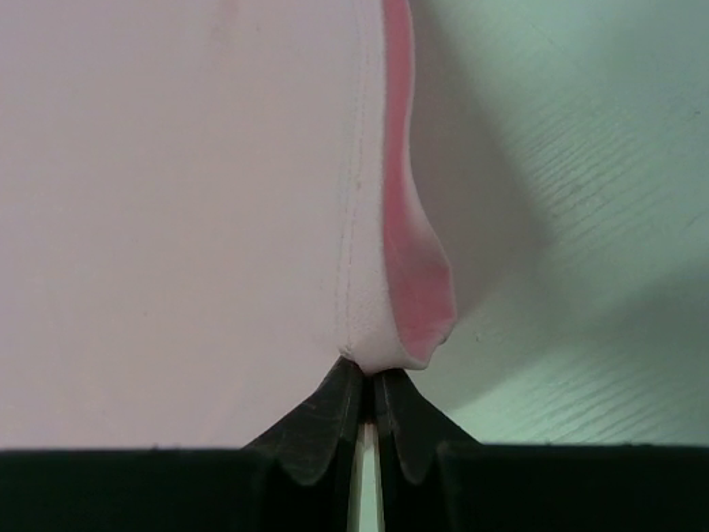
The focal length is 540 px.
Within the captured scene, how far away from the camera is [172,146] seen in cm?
26.9

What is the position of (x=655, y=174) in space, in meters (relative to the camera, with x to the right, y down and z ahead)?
(0.094, -0.028, 0.165)

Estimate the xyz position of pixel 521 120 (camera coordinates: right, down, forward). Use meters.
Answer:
(0.057, -0.050, 0.183)

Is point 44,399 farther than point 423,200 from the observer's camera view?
Yes

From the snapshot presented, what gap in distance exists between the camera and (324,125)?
22.2 cm

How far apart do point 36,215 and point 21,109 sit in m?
0.064

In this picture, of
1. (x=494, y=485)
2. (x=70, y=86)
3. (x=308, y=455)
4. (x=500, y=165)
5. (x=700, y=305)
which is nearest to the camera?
(x=494, y=485)

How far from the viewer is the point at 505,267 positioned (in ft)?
0.628

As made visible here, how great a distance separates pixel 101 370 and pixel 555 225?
271 millimetres

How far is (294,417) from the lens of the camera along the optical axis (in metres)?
0.094

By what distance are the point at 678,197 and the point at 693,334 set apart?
0.141ft

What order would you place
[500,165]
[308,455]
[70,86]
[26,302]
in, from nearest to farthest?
[308,455]
[500,165]
[70,86]
[26,302]

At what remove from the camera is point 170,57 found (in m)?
0.262

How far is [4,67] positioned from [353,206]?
261 mm

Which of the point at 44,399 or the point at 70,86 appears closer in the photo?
the point at 70,86

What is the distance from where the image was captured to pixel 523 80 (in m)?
0.182

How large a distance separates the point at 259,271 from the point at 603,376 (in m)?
0.151

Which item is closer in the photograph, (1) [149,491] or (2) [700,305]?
(1) [149,491]

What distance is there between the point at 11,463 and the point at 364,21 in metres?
0.204

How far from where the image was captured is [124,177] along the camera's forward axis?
11.40 inches

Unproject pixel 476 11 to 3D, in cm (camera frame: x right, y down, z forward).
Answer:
(4.3, -8.8, 18.7)

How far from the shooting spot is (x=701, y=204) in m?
0.159

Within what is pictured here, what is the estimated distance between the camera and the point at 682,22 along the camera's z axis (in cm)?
15.7
